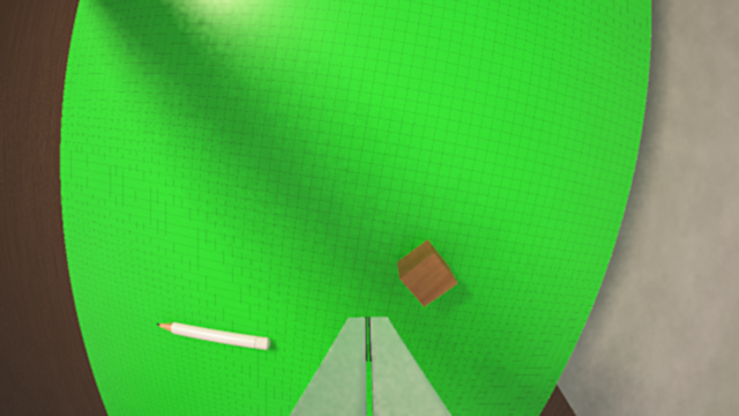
depth reading for the marker @ (217,335) (mm): 305
depth reading for the block @ (425,273) (mm): 261
depth reading for the surface at (295,303) (mm): 306
